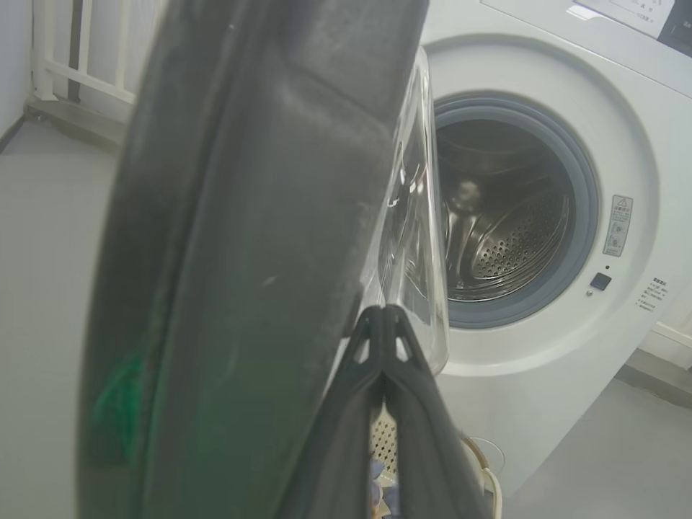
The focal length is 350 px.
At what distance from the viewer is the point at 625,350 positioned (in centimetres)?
46.3

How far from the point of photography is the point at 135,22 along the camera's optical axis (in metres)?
1.58

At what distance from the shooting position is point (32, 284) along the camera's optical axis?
813mm

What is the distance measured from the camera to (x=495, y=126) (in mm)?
453

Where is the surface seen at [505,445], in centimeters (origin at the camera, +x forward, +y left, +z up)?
(57.3, -28.1, -33.1)

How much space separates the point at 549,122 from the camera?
16.90 inches

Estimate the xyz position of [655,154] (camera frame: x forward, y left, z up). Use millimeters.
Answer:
(388, -383, 132)

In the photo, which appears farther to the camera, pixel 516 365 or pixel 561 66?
pixel 516 365

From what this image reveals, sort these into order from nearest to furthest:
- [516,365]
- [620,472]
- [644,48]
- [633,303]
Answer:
[644,48] < [633,303] < [516,365] < [620,472]

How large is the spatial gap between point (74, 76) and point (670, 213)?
2244mm

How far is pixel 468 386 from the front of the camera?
21.88 inches

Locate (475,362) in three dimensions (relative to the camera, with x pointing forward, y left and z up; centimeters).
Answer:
(55.6, -21.5, -17.3)

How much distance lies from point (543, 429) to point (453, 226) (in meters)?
0.38

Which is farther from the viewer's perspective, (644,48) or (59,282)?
(59,282)

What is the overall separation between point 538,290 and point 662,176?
0.702ft

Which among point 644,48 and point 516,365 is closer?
point 644,48

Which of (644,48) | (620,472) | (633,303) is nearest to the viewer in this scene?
(644,48)

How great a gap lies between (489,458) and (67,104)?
7.309 feet

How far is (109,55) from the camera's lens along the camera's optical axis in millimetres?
1661

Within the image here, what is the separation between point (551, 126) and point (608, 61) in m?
0.09

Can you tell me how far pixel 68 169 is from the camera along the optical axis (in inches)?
53.31

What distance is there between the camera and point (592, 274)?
0.47 meters

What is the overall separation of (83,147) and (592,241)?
1888 mm
